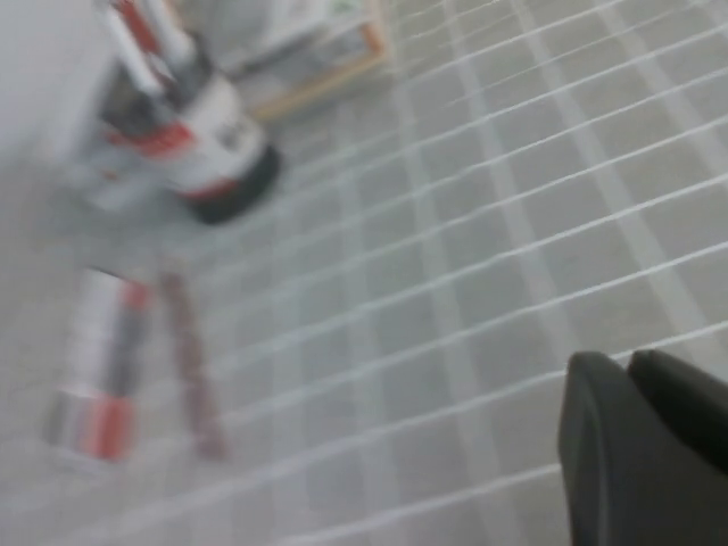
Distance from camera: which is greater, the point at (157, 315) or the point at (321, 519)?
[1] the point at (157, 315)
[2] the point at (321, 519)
[1]

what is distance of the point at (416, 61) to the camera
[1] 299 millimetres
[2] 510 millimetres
[2]

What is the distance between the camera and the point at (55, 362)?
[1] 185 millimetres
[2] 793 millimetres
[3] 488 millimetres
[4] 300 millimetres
[3]

